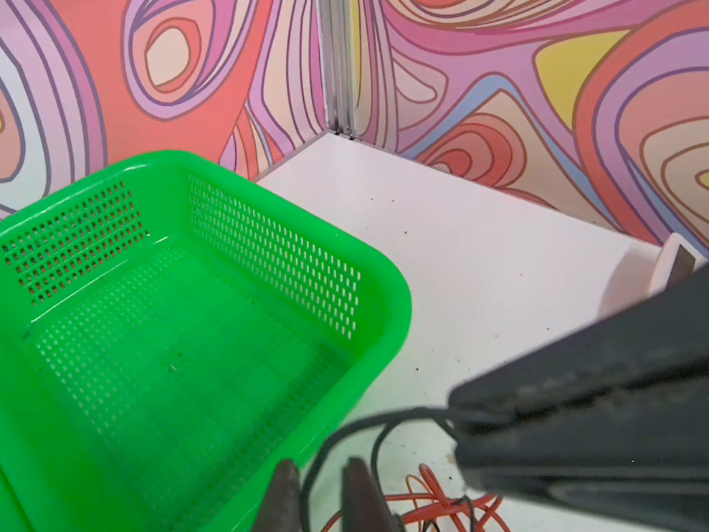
Q: I want to know the distance between the gripper fingertips and the green perforated plastic basket at 168,328. [inches]
A: 15.9
